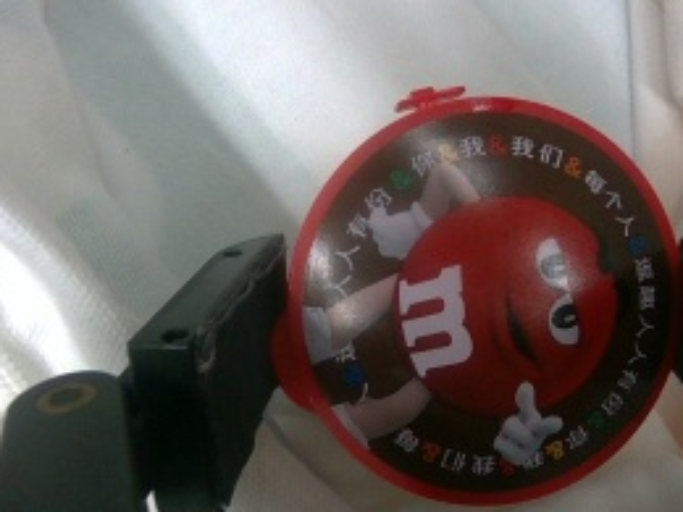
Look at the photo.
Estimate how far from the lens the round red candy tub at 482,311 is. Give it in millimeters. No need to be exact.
84 millimetres
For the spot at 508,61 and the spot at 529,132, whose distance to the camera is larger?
the spot at 508,61
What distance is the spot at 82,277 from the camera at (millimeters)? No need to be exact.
96 millimetres
